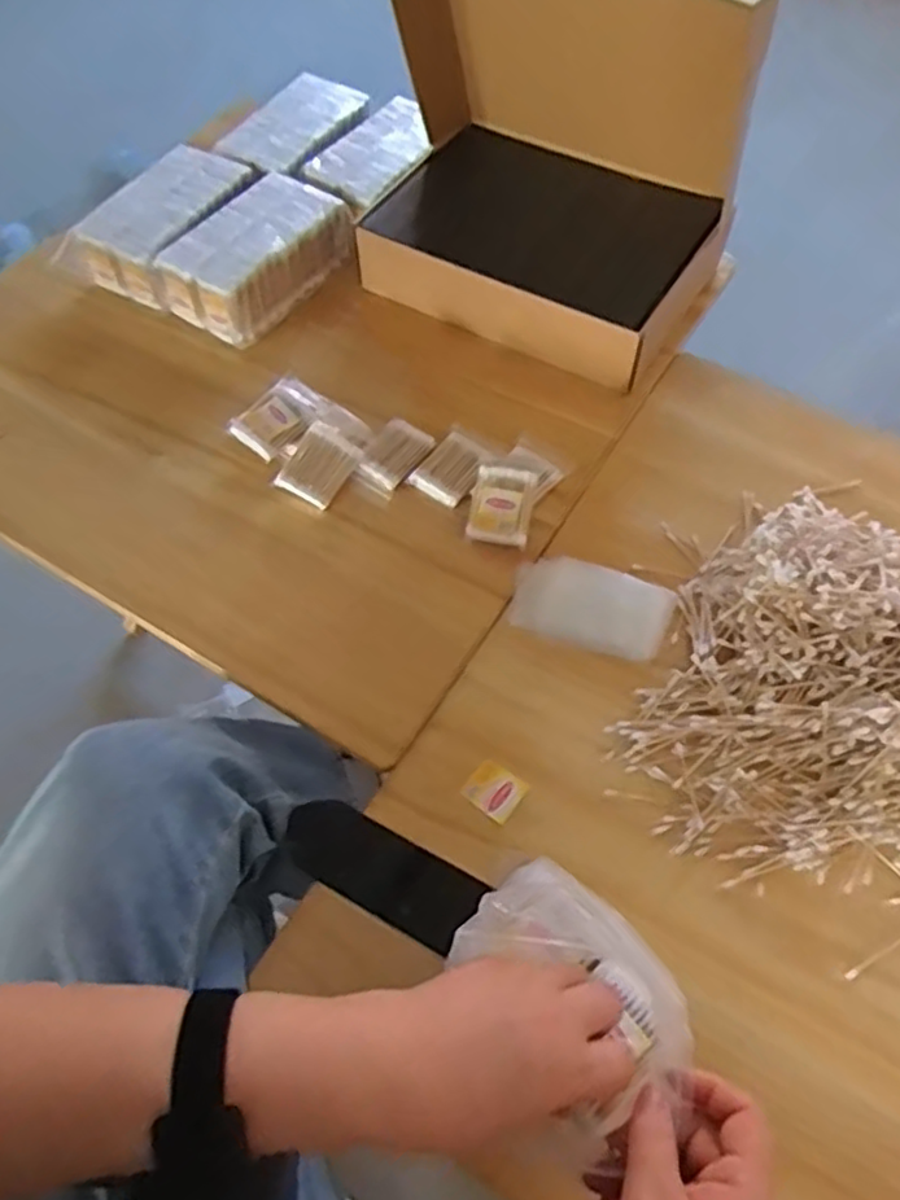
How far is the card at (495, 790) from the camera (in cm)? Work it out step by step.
Opposite edges: (471, 774), (517, 808)
True size ≈ 4.5 cm
Size in pixels = √((517 - 471)² + (808 - 774)²) = 57 px
Focal length ≈ 780 px
Distance from the camera = focal length × true size / size in pixels = 780 × 4.5 / 57 = 61.6 cm
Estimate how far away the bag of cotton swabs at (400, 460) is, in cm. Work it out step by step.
Opposite edges: (416, 428), (365, 484)
True size ≈ 7.7 cm
Size in pixels = √((416 - 365)² + (484 - 428)²) = 76 px
Distance from the camera = focal length × true size / size in pixels = 780 × 7.7 / 76 = 79.0 cm
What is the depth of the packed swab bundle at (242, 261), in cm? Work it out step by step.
Opposite edges: (182, 318), (334, 196)
True size ≈ 22.7 cm
Size in pixels = √((334 - 182)² + (318 - 196)²) = 195 px
Distance from the camera = focal length × true size / size in pixels = 780 × 22.7 / 195 = 90.8 cm
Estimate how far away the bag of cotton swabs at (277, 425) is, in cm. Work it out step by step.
Opposite edges: (302, 383), (248, 449)
True size ≈ 8.8 cm
Size in pixels = √((302 - 248)² + (449 - 383)²) = 85 px
Distance from the camera = focal length × true size / size in pixels = 780 × 8.8 / 85 = 80.8 cm
